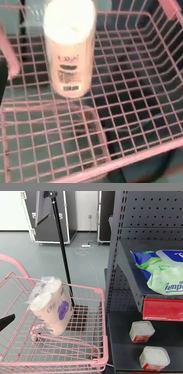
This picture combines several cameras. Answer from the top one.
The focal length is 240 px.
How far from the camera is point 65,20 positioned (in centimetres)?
29.8

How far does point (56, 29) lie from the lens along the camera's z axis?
29.1 centimetres

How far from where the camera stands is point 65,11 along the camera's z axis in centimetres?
30.4

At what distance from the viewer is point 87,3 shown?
1.044ft

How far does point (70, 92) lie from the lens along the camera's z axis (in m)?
0.431
